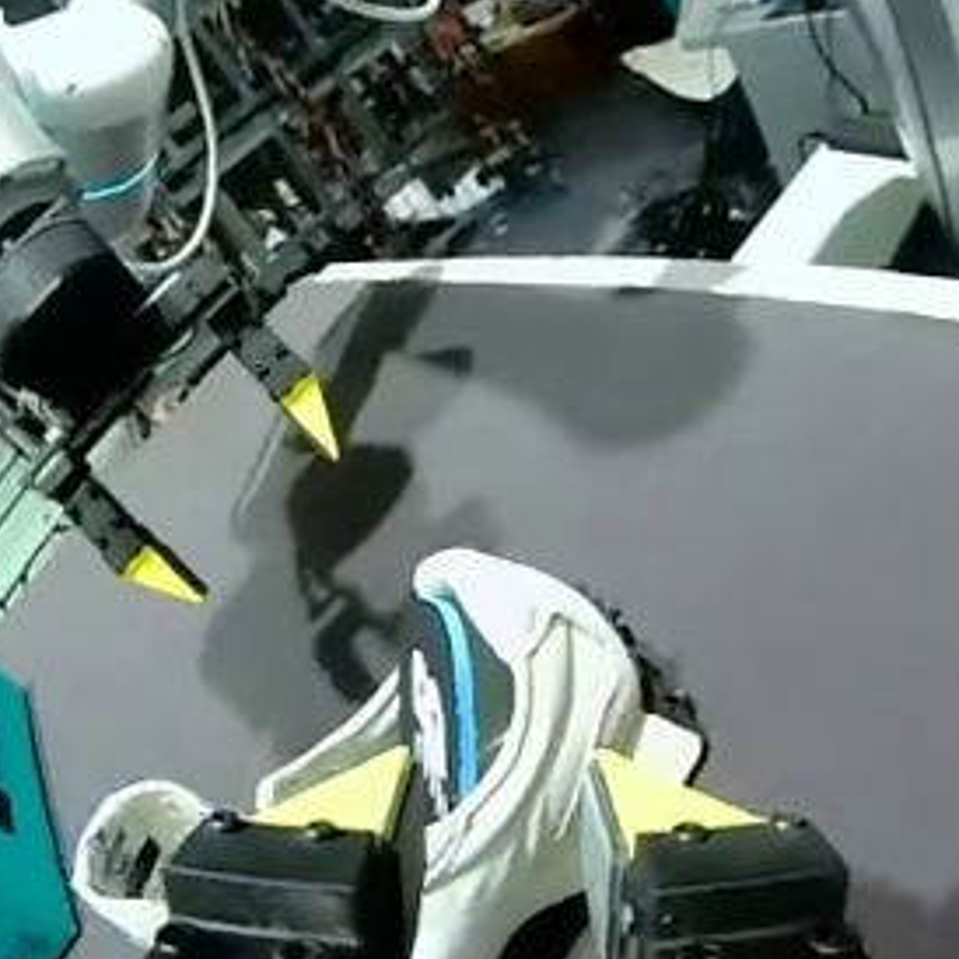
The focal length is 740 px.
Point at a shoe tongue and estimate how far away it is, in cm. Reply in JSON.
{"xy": [460, 691], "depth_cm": 22.3}
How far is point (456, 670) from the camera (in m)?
0.23
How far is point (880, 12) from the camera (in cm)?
52.0
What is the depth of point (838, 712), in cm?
26.2
